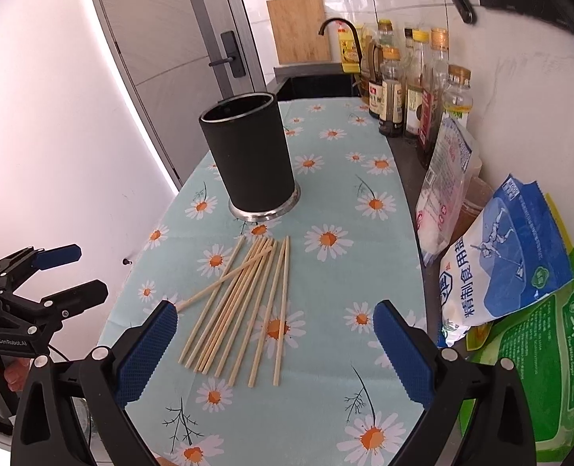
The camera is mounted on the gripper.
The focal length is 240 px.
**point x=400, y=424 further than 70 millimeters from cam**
yep

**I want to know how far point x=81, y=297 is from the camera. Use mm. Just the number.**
115

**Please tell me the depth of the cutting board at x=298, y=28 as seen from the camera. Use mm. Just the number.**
827

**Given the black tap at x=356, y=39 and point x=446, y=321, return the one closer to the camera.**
point x=446, y=321

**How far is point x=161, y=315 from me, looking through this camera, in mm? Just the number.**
89

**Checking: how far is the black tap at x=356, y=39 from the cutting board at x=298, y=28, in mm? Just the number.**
294

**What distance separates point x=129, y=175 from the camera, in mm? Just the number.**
1395

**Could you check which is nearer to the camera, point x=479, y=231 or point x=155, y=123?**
point x=479, y=231

